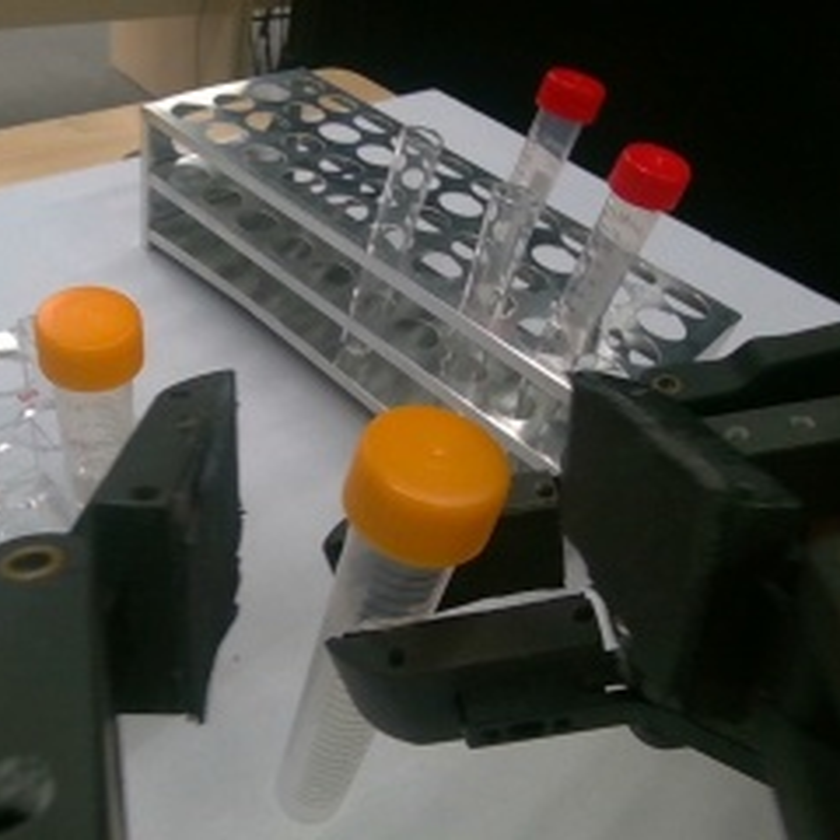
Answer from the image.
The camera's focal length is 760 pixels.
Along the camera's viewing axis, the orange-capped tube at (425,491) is 9.5 cm out.
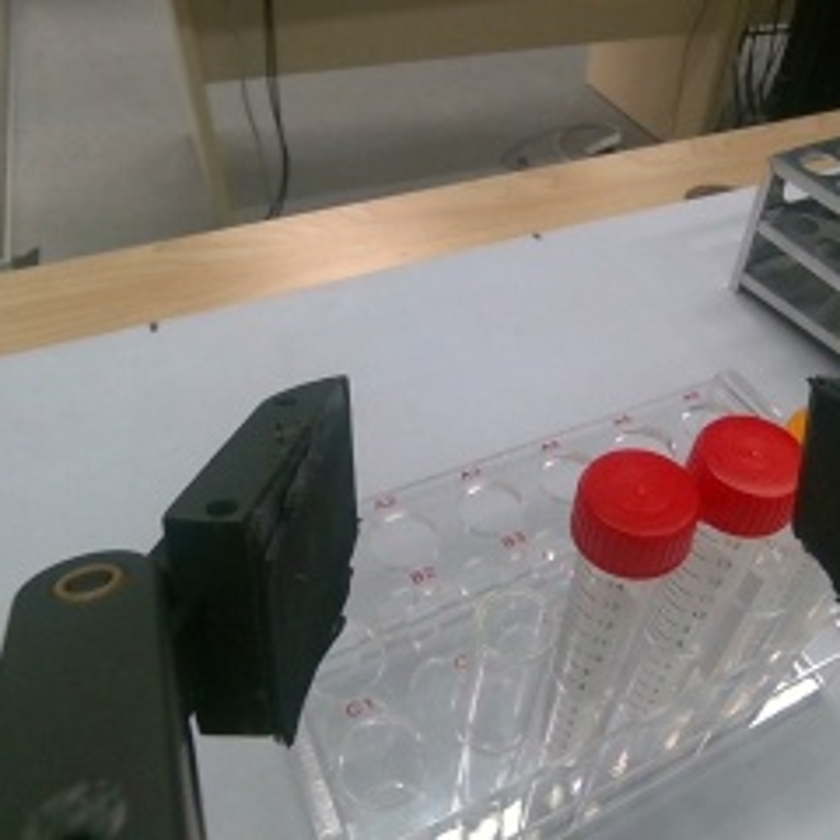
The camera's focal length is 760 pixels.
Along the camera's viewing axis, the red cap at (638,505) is 12.5 cm out.
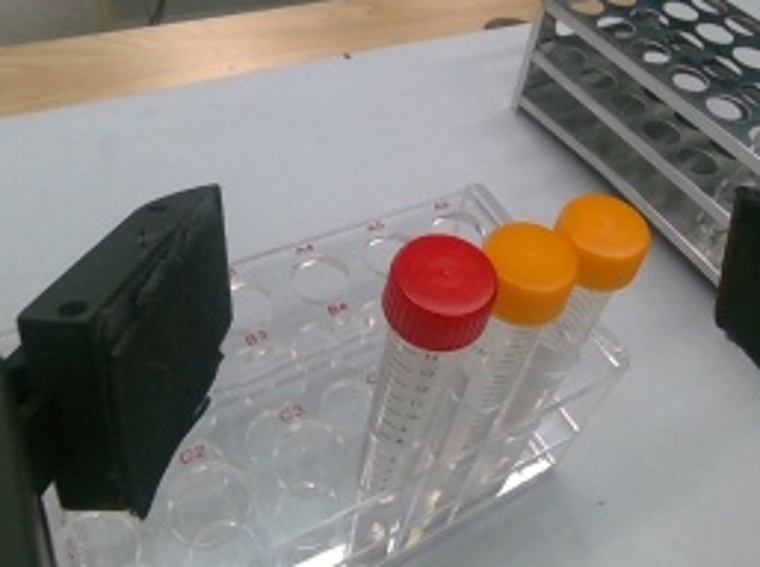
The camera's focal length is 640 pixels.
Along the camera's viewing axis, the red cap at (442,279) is 12.0 cm out.
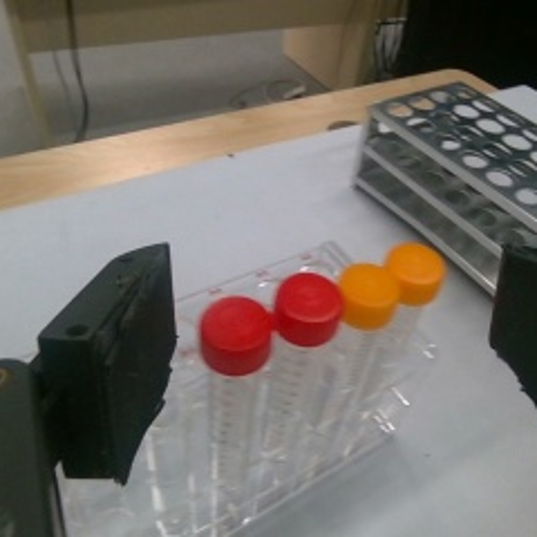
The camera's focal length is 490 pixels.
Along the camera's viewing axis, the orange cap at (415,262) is 16.4 cm out.
